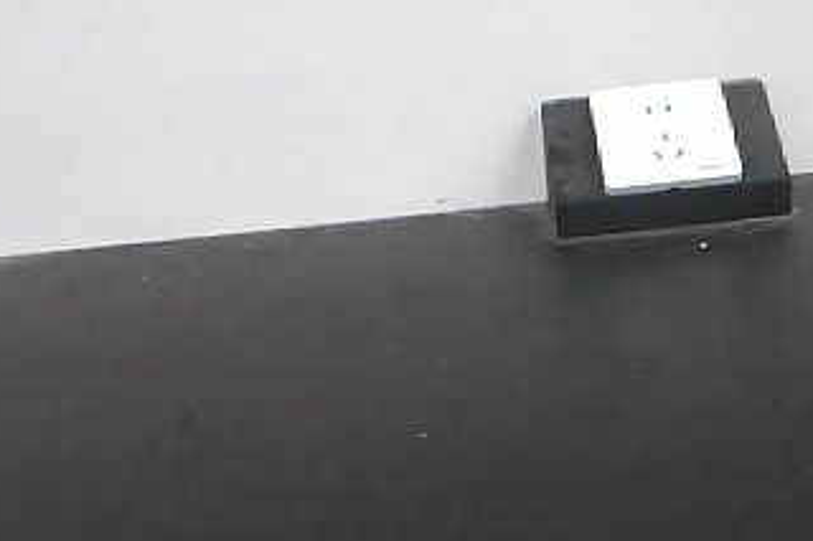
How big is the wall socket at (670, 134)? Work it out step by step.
Real span ≈ 8.6 cm
Opposite edges: (599, 143), (733, 128)
Span in the image = √((733 − 599)² + (143 − 128)²) = 135 px
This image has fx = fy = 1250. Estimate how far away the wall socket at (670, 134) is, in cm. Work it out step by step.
Distance = focal length × real span / span in the image = 1250 × 8.6 / 135 = 79.6 cm
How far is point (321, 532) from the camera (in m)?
0.480
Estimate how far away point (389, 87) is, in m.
0.832
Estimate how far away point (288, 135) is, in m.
0.843
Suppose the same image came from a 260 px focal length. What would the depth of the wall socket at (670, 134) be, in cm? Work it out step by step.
Distance = focal length × real span / span in the image = 260 × 8.6 / 135 = 16.6 cm
